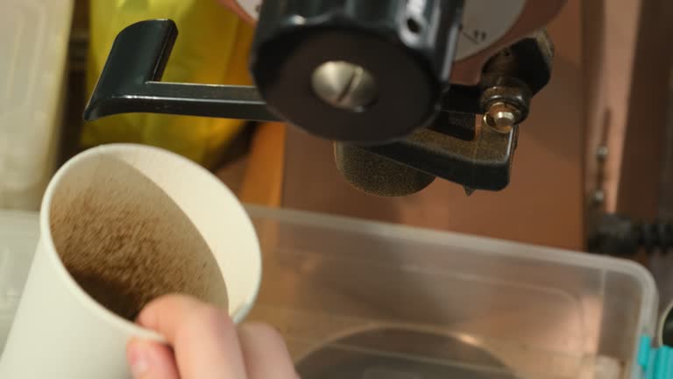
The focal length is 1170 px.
I need to know which is nearer the camera, the paper cup rim or the metal bolt @ (344, 85). Tell me briefly.
Answer:
The metal bolt is closest.
How far from the spot at (239, 270) is the black metal lever handle @ (156, 95)? Tell me briefly.
Answer:
I'd say 10.5 centimeters.
Between the paper cup rim @ (81, 291) and the metal bolt @ (344, 85), how far is it? Tell me briefly.
Answer:
About 15.6 centimeters.
Tell me the distance from the viewpoint to the black metal lever handle. Tell me briefly.
Answer:
The camera is 39.1 centimeters from the black metal lever handle.
Which of the spot at (239, 270) and the spot at (130, 96) is at the greater distance from the camera? Tell me briefly.
Answer:
It would be the spot at (239, 270).
What depth would a depth sensor at the camera report for the spot at (189, 182)? Tell me briefly.
Answer:
Around 47.7 centimeters.
